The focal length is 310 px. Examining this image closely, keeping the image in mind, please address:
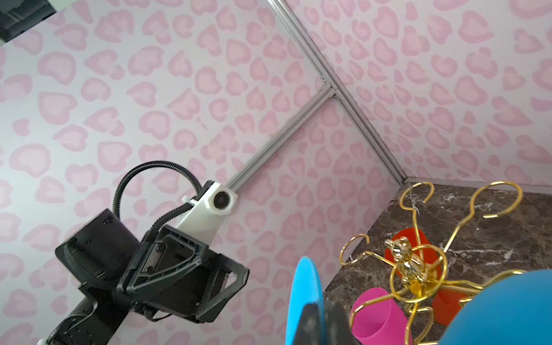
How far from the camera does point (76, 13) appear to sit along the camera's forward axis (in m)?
0.78

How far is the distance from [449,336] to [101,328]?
420 millimetres

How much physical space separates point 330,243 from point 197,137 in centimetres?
50.7

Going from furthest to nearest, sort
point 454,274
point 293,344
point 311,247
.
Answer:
1. point 311,247
2. point 454,274
3. point 293,344

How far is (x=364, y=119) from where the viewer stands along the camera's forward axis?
982mm

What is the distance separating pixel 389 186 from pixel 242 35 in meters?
0.67

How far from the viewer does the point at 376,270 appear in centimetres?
80.6

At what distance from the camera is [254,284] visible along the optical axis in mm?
923

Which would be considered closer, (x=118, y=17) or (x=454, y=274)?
(x=454, y=274)

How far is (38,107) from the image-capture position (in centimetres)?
77.0

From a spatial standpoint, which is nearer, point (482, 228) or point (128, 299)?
point (128, 299)

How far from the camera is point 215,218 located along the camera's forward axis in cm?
40.8

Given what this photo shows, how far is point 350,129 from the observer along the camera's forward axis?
100.1 cm

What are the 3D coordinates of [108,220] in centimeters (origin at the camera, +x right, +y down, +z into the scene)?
(-19.3, 5.1, 40.4)

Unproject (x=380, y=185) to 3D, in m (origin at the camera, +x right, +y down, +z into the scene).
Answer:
(0.372, 0.042, 1.043)

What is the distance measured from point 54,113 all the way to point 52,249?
28.7 centimetres

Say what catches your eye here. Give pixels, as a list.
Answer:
- red wine glass (425,238)

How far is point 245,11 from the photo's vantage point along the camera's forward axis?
0.89 metres
